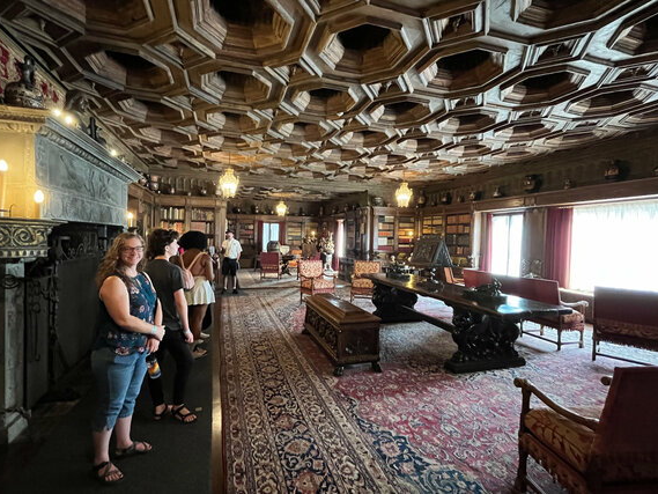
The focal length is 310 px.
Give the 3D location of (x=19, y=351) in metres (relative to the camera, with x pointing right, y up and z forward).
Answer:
(-2.12, -0.71, 2.06)

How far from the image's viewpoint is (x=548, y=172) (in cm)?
676

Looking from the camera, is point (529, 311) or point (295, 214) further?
point (295, 214)

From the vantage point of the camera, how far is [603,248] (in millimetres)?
6194

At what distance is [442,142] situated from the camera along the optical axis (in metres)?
5.90

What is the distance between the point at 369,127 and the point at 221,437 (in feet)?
14.9

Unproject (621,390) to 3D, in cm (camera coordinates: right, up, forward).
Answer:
(125, -61, 139)

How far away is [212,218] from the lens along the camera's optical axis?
28.8 feet

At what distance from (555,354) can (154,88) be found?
19.8 feet

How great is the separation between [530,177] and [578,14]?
16.6 feet

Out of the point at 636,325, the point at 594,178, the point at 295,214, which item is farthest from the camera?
the point at 295,214

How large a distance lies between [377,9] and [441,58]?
1187 mm

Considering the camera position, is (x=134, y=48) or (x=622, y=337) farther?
(x=622, y=337)

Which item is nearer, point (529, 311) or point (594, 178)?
point (529, 311)

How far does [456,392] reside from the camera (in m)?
3.01

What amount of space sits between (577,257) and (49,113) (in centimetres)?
831

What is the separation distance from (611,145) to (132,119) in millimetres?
7932

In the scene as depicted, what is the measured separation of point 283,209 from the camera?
12370 mm

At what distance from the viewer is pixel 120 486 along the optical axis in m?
1.70

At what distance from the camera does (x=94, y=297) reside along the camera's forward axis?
3694 mm

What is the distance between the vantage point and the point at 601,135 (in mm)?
5438

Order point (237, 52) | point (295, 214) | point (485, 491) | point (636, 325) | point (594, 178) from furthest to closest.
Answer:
point (295, 214) → point (594, 178) → point (636, 325) → point (237, 52) → point (485, 491)

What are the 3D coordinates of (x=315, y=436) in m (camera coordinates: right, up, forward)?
(-0.11, -1.37, 2.25)
